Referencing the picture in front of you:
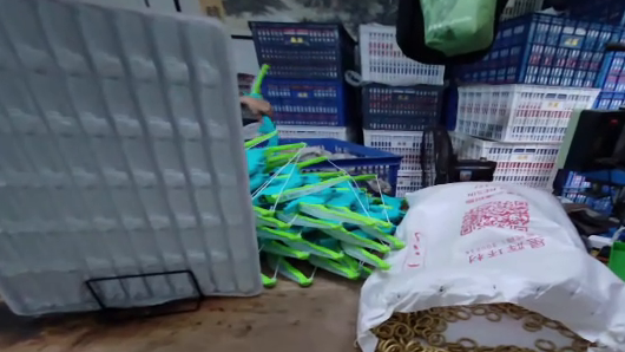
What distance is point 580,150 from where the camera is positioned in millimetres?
787

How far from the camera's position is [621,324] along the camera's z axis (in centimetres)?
36.4

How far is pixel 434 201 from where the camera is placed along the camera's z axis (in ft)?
2.835

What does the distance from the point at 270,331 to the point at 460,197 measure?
565 mm

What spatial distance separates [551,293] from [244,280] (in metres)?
0.541

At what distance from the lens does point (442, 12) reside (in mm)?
829

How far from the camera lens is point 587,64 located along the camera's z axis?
2079 mm

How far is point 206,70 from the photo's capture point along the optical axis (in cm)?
57.6

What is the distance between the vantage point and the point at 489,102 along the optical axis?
2404 millimetres

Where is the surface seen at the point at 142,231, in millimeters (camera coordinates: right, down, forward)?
(-256, 125, 654)

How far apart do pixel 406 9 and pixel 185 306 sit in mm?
954

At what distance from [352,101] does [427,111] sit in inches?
27.60

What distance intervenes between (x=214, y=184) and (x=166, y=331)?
13.05 inches

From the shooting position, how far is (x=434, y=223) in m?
0.763

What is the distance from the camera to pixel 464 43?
0.826 m

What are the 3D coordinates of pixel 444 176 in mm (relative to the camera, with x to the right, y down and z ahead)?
(509, -8, 1395)

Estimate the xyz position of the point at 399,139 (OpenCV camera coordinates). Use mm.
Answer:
(695, -371, 2973)
